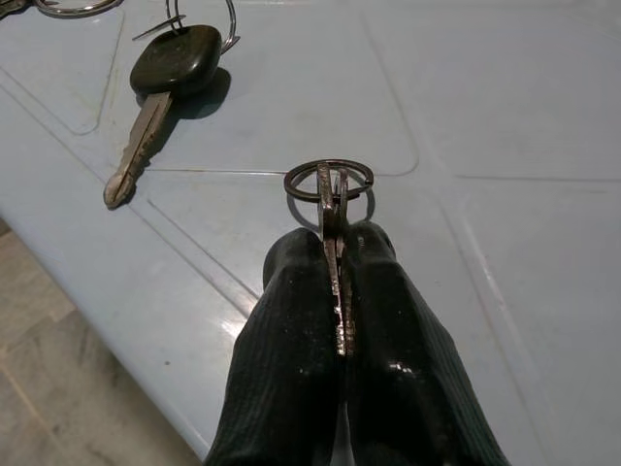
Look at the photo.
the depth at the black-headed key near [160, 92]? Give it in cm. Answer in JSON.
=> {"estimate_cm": 13.5}
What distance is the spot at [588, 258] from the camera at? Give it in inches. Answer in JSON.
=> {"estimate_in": 4.2}
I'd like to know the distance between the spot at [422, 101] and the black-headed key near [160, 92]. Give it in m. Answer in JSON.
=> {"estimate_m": 0.093}
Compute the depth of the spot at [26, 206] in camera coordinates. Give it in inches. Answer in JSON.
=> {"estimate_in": 4.5}
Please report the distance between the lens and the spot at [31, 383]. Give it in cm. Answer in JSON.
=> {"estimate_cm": 78.2}
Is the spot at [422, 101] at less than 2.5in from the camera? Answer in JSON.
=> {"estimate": false}
